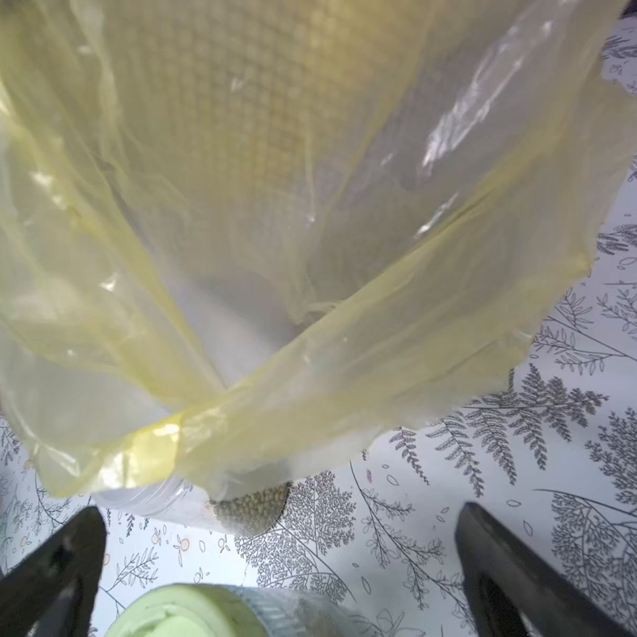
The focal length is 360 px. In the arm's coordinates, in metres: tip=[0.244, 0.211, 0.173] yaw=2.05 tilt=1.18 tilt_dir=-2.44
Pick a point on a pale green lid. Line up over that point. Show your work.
Pale green lid: pixel (196, 611)
Going straight down, the gripper lands at: (411, 578)
Error right in the image ≈ -0.047 m
Error up in the image ≈ -0.017 m
Image right, in the arm's axes = (cos(yaw), sin(yaw)) = (cos(2.05), sin(2.05)) = (-0.461, 0.887)
Image up, in the arm's axes = (-sin(yaw), cos(yaw)) = (-0.887, -0.461)
Move = error right · image right + error up · image up = -0.047 · (-0.461, 0.887) + (-0.017) · (-0.887, -0.461) = (0.037, -0.034) m
Goal = tip + move = (0.244, 0.211) + (0.037, -0.034) = (0.281, 0.177) m
Distance to move = √(0.037² + (-0.034)²) = 0.050 m
Lined up to begin with (within 0.02 m)? 0.050 ≥ 0.02, so no
